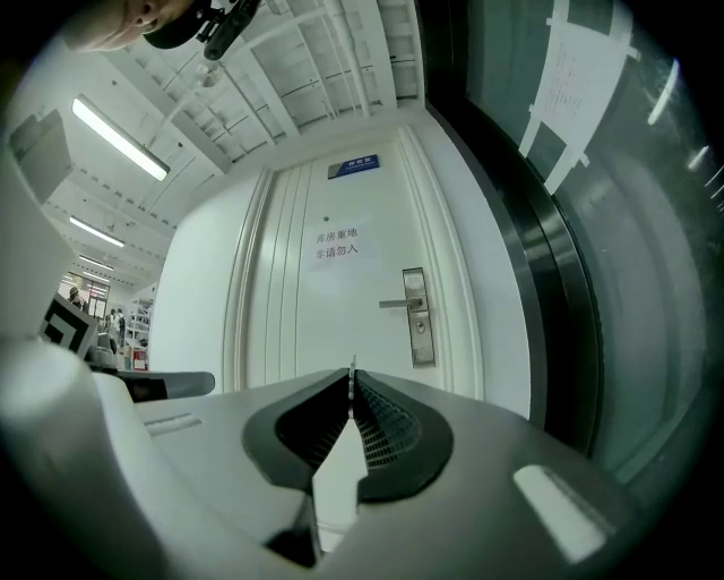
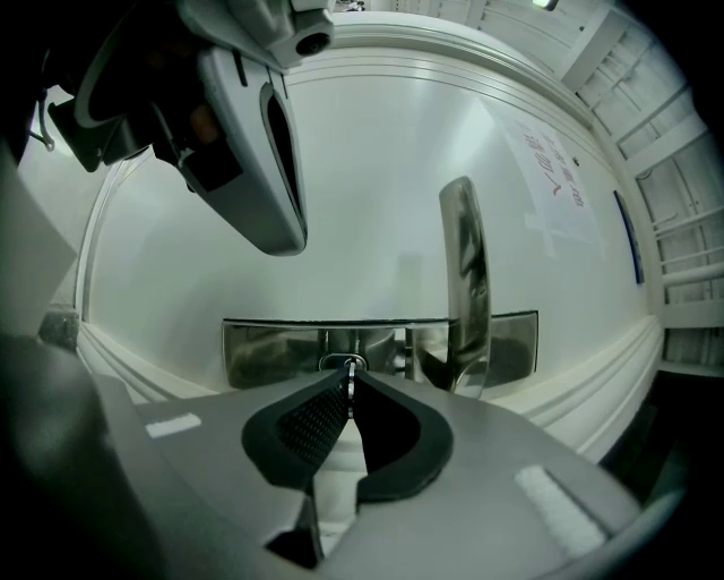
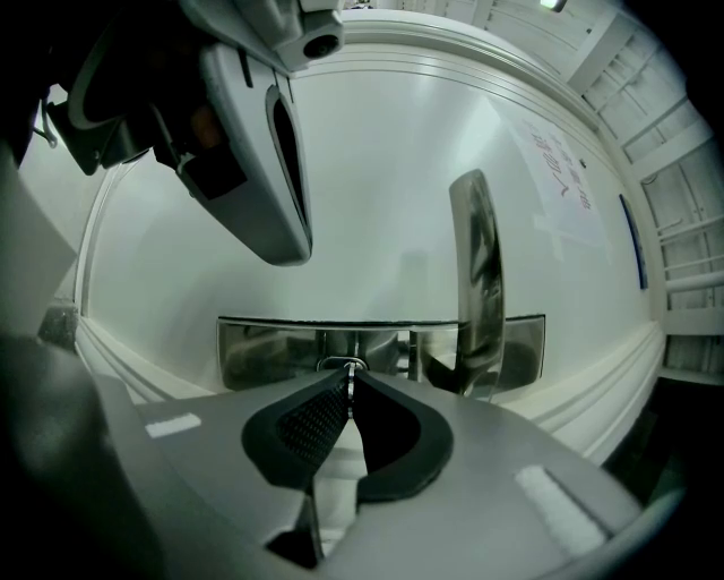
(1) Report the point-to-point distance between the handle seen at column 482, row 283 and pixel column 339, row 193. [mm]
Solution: 138
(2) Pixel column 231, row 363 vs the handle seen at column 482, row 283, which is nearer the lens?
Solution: handle seen at column 482, row 283
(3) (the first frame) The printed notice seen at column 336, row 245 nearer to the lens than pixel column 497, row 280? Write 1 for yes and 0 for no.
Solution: 0
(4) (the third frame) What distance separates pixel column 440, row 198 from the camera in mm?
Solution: 142
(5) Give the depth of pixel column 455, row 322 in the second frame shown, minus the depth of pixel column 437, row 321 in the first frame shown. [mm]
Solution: -423
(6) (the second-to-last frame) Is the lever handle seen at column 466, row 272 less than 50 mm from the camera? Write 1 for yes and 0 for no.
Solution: 0
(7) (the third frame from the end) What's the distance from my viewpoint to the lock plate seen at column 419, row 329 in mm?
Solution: 519
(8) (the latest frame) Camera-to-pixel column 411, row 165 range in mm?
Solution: 148
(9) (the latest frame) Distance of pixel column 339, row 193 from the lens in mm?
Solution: 147
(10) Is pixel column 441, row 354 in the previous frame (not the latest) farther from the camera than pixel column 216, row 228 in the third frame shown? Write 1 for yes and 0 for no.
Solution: 0
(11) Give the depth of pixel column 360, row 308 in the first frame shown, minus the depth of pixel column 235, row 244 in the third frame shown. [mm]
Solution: 457
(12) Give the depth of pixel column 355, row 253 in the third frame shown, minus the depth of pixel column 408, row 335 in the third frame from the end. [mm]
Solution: -395
